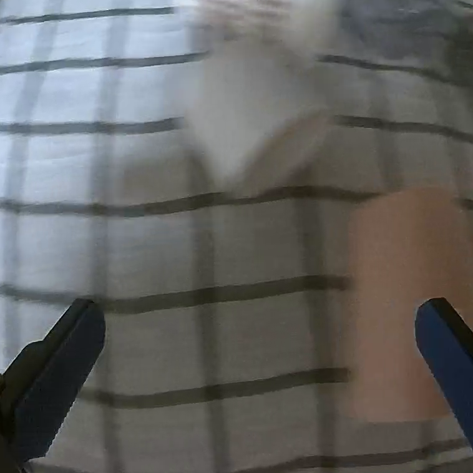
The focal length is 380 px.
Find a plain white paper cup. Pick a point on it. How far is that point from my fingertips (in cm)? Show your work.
Where the fingertips would meet: pixel (259, 292), depth ≈ 13.1 cm
Plain white paper cup: pixel (255, 113), depth ≈ 17.0 cm
Ahead = object depth - fingertip depth = 17.0 - 13.1 = 3.9 cm
Right of the fingertips ≈ -0.2 cm
Down from the fingertips ≈ -7.0 cm
Total distance = √(ahead² + right² + down²) = √(3.9² + (-0.2)² + (-7.0)²) = 8.0 cm
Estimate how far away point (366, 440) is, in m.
0.180
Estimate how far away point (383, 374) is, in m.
0.155
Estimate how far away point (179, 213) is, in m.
0.216
